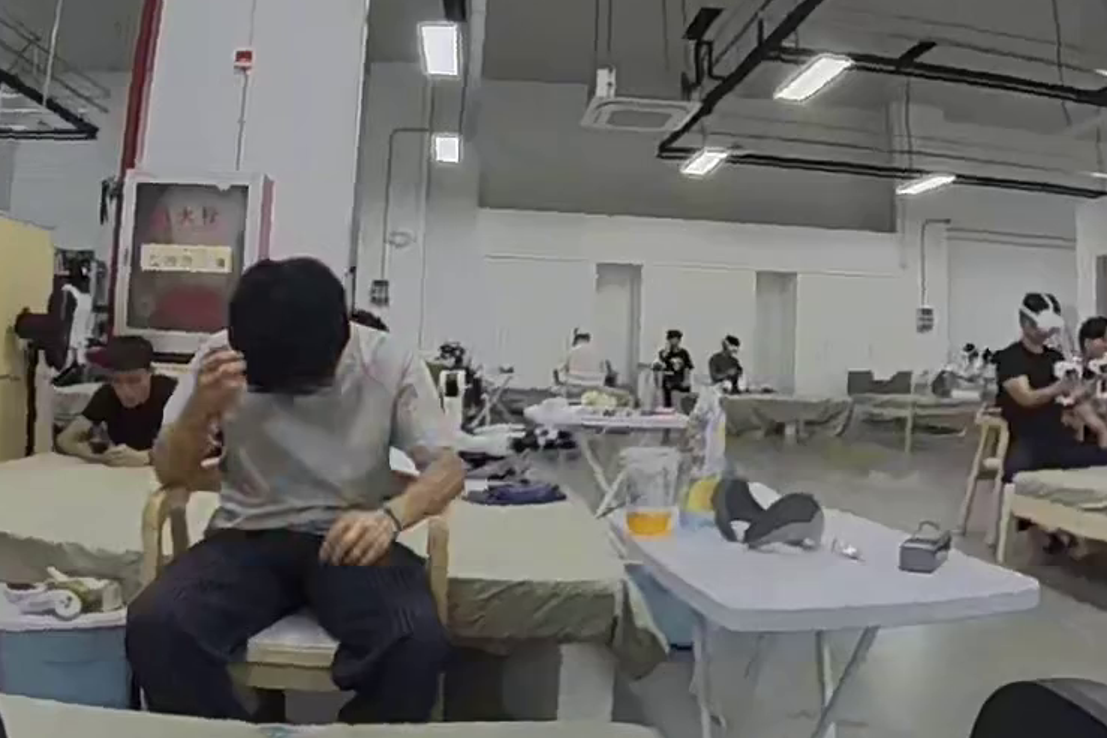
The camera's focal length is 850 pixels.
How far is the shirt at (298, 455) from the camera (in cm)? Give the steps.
Real size ≈ 47.6 cm
Edges: (219, 502), (429, 381)
Apparent size = √((429 - 219)² + (502 - 381)²) = 242 px
Depth = focal length · real size / apparent size = 850 · 47.6 / 242 = 167.2 cm
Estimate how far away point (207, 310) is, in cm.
383.1
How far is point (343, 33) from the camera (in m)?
4.266
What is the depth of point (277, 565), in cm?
148.7
